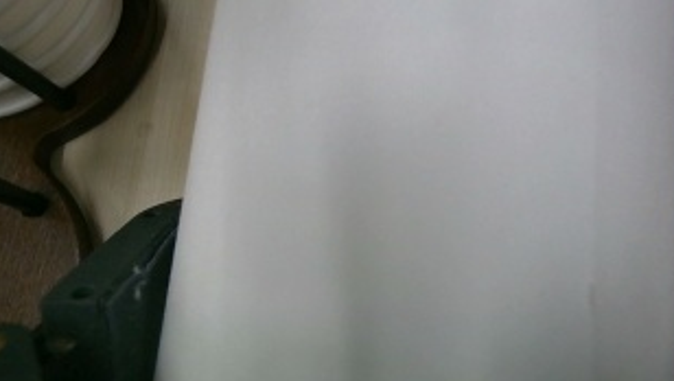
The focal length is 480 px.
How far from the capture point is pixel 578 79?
0.164 ft

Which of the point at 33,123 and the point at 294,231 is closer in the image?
the point at 294,231

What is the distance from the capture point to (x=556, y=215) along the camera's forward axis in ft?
0.17

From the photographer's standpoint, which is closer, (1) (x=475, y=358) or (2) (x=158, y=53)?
(1) (x=475, y=358)

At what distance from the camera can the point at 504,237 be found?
51mm

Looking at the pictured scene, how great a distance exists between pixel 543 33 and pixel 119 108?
16.8 centimetres

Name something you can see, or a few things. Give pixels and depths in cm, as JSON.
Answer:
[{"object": "white cup", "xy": [432, 191], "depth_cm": 5.1}]

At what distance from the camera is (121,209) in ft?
0.56

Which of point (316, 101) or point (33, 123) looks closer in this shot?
point (316, 101)

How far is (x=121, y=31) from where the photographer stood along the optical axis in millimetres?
176

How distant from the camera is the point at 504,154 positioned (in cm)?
5.0

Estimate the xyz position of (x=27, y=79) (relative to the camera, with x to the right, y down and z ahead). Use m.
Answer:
(-0.095, -0.034, 0.146)

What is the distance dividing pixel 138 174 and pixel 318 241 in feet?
0.46

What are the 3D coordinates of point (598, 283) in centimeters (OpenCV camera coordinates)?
(2.9, 1.0, 5.2)

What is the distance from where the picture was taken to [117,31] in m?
0.17

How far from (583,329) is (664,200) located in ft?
0.06

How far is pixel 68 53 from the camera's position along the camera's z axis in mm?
159
